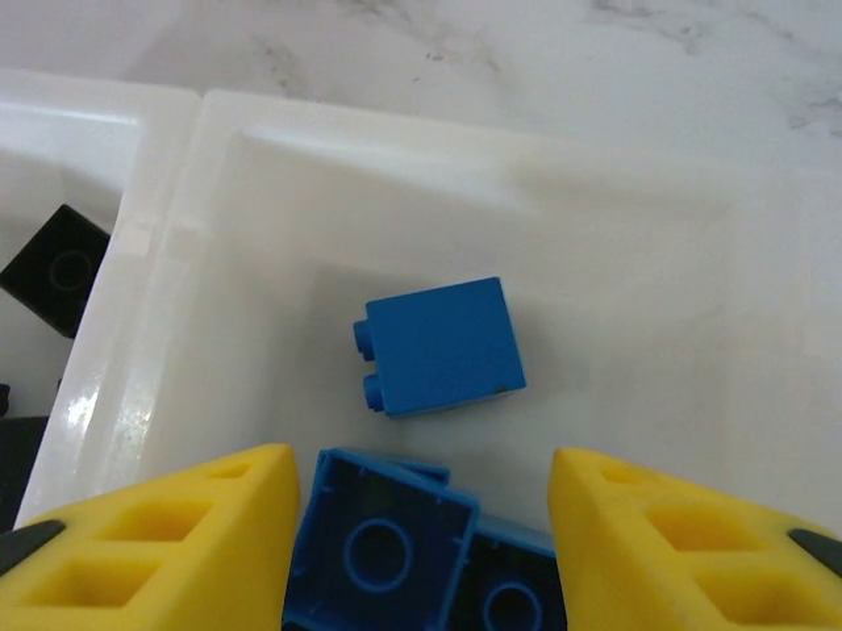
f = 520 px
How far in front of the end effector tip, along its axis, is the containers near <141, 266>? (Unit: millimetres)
22 millimetres
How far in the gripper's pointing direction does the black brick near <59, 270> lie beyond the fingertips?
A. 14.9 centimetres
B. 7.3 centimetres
B
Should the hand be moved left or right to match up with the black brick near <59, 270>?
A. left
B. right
A
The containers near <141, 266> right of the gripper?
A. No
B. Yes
A
